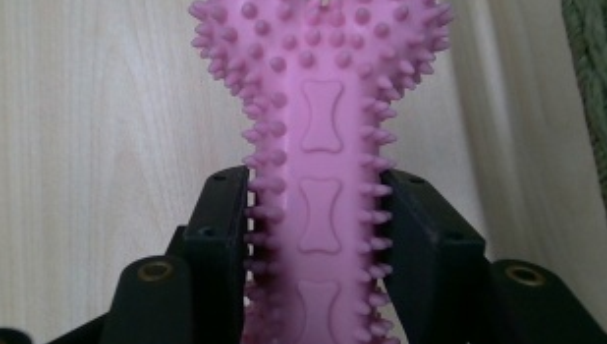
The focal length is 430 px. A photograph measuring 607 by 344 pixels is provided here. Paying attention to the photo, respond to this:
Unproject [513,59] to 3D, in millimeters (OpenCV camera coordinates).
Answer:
(80, -43, 168)

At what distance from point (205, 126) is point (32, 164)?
73mm

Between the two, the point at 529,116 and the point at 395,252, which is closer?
the point at 395,252

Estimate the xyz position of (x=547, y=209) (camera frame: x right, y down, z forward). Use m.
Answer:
(0.089, 0.014, 0.163)

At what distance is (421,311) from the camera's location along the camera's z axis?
0.074 metres

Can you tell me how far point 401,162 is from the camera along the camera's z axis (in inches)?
6.49

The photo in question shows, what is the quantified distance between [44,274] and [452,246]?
159 mm

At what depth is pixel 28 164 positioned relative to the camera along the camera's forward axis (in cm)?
16.6

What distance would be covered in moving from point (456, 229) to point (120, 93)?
0.145 m

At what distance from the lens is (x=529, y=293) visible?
63mm

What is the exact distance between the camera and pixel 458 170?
0.539 ft

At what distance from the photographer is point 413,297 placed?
78 mm

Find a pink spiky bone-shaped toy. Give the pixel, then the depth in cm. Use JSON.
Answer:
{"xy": [321, 177], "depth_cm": 7.6}

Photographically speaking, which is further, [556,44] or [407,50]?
[556,44]

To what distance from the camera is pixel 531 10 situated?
0.170 m

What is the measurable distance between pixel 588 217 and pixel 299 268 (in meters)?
0.135

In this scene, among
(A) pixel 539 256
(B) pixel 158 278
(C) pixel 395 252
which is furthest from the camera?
(A) pixel 539 256

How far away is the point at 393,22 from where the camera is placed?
0.262 ft
